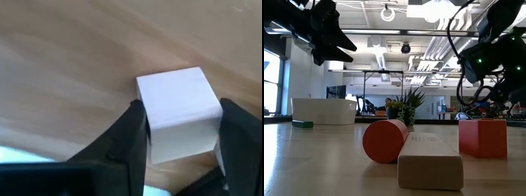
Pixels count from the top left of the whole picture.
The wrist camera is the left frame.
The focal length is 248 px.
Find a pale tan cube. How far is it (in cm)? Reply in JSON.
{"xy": [176, 120], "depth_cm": 9.6}
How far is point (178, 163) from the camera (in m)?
0.20
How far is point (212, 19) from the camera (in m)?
0.11
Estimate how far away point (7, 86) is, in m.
0.11
